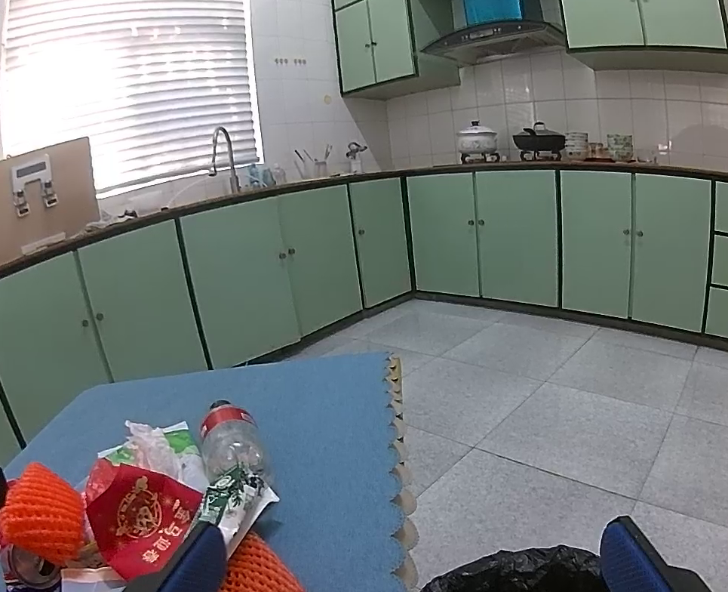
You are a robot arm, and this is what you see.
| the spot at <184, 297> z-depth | 70.9 in. |
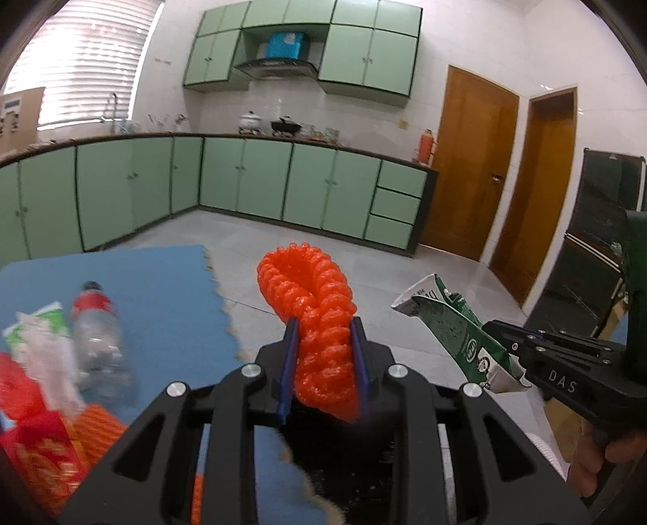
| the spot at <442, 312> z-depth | 7.9 in. |
